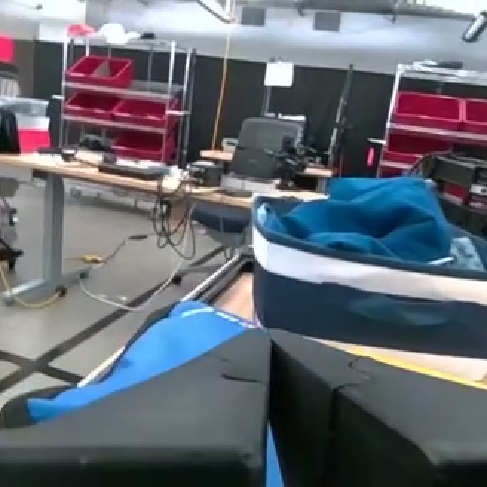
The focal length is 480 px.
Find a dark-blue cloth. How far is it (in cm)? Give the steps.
Pixel: (379, 216)
Opposite edges: (299, 203), (447, 224)
Size in the image = √((447 − 299)² + (224 − 203)²) = 149 px
Physical size ≈ 15.8 cm
Distance from the camera = focal length × physical size / size in the image = 480 × 15.8 / 149 = 50.9 cm
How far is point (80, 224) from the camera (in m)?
4.156
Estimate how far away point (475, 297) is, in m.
0.442
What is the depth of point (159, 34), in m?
4.868
